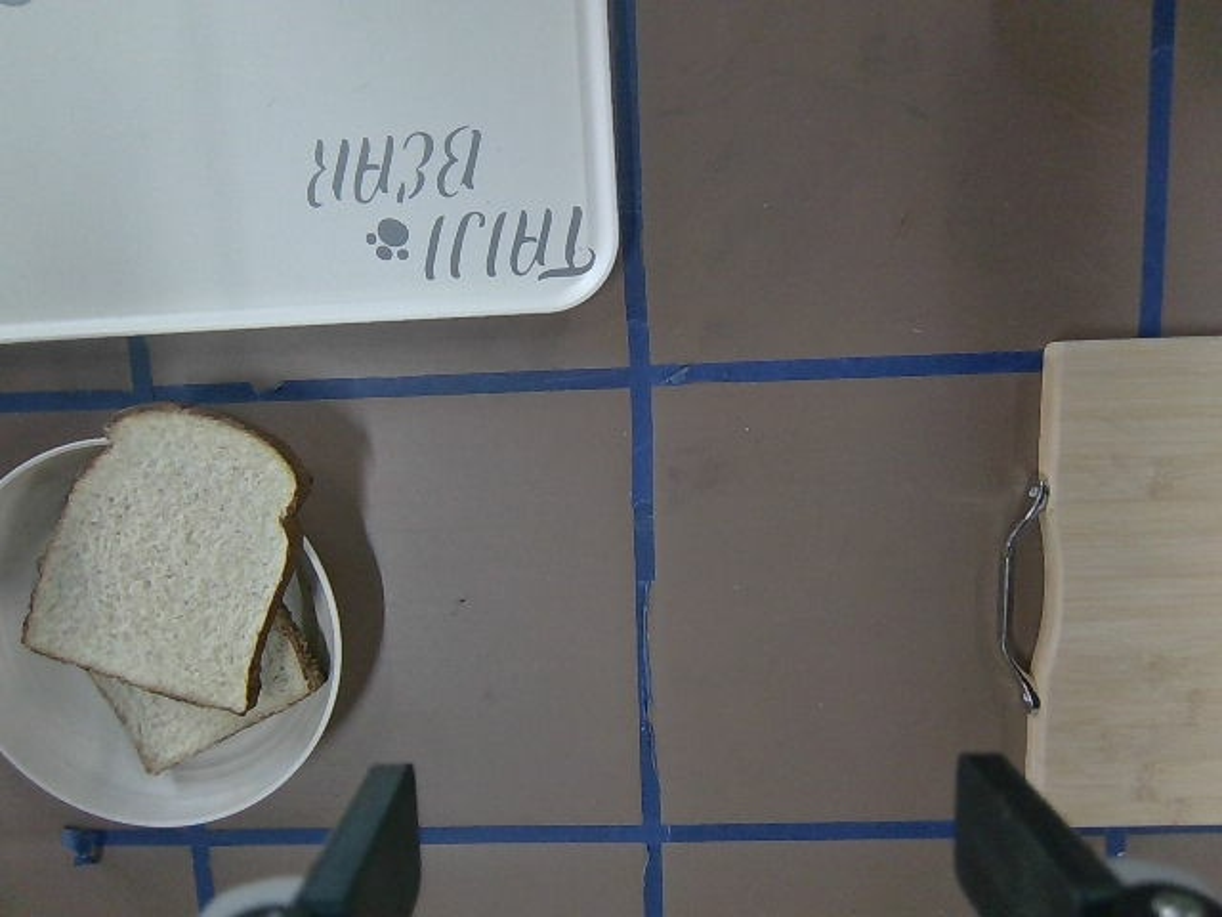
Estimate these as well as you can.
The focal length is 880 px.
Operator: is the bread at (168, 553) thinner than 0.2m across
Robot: Yes
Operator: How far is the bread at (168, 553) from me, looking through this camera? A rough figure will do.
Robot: It's roughly 0.40m from the lens.
